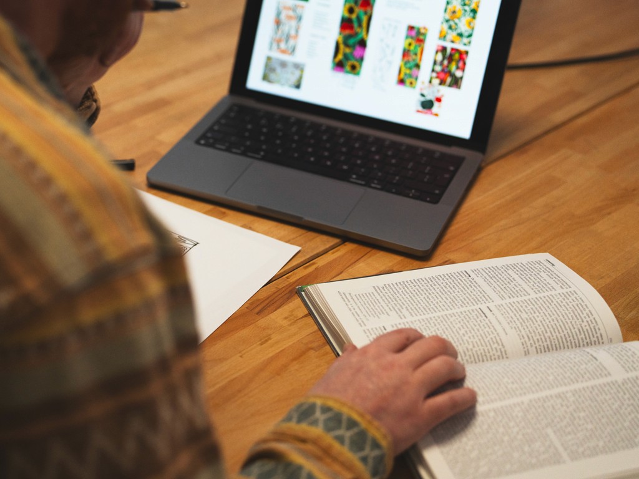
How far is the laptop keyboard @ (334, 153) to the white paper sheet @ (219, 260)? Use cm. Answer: Just about 18.5 centimetres.
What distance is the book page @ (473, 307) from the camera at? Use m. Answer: I'd estimate 0.818 metres.
